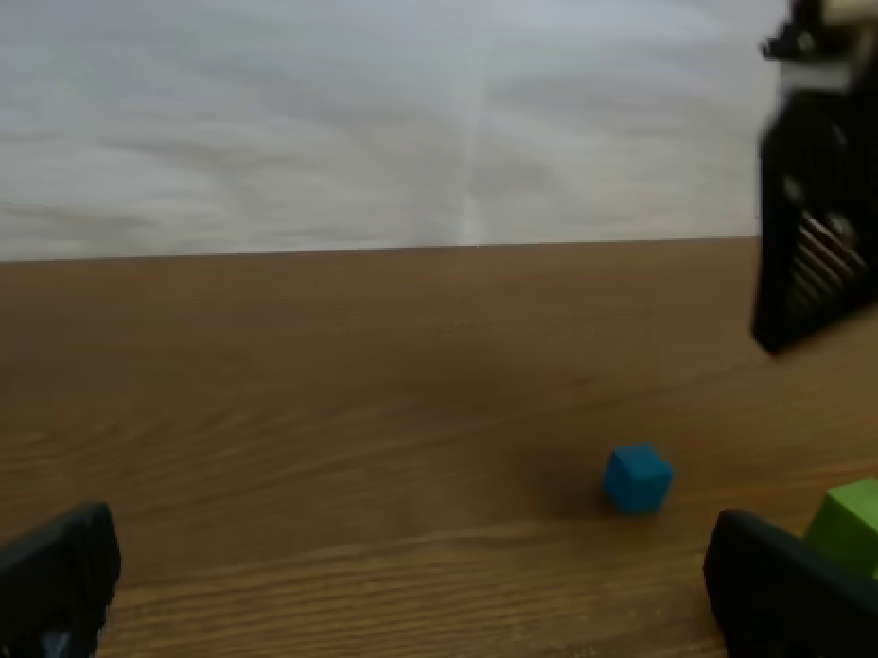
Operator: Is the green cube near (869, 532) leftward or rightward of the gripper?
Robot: Right.
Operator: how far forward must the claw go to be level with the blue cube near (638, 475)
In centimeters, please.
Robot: 20 cm.
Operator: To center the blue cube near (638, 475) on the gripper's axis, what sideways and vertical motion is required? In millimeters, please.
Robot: 116 mm right, then 155 mm down.
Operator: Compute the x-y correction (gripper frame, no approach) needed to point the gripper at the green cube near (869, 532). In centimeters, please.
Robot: 16 cm right, then 9 cm down.
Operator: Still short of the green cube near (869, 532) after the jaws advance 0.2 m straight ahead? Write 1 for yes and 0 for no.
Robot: 0
